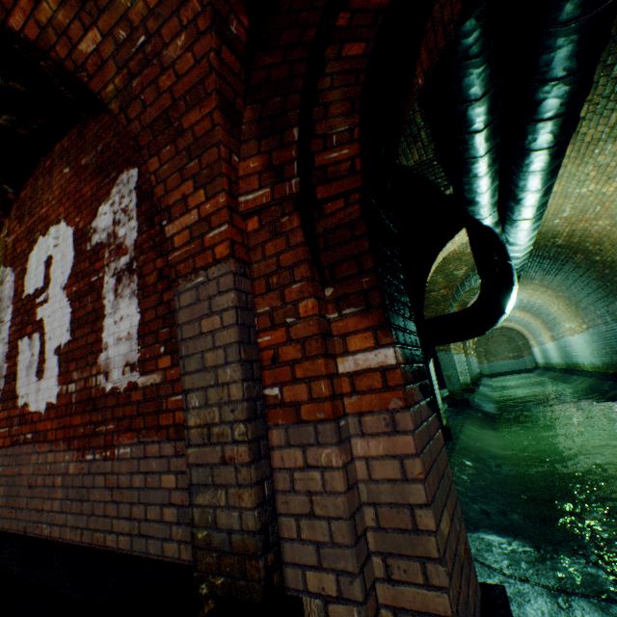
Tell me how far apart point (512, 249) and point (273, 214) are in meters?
6.67

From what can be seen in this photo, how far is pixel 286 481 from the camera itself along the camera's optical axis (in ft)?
4.55

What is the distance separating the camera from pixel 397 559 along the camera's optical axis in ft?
4.13

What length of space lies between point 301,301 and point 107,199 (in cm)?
246

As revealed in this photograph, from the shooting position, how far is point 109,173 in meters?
2.90

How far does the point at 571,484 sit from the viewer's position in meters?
4.13

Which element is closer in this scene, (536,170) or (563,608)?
(563,608)

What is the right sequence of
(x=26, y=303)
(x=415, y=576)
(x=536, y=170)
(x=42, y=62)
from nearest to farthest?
(x=415, y=576) → (x=42, y=62) → (x=26, y=303) → (x=536, y=170)

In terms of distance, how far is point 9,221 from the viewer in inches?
163

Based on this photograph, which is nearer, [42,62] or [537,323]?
[42,62]

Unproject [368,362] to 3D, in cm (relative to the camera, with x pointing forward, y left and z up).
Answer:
(144, -28, -25)

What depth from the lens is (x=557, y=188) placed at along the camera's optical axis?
19.8ft

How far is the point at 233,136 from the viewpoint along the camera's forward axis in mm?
1807

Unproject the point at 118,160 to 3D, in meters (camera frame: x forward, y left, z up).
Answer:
(2.85, 1.76, 1.37)

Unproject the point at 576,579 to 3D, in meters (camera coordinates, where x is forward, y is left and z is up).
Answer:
(2.22, -1.93, -1.95)

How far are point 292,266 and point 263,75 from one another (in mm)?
1202

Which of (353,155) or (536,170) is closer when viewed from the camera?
(353,155)

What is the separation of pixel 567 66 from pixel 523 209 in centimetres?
272

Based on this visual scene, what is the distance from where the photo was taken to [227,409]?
59.4 inches

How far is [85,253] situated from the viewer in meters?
2.90

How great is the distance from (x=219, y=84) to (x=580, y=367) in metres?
18.8

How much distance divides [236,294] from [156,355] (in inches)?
37.9

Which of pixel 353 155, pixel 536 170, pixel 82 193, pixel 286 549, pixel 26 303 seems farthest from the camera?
pixel 536 170
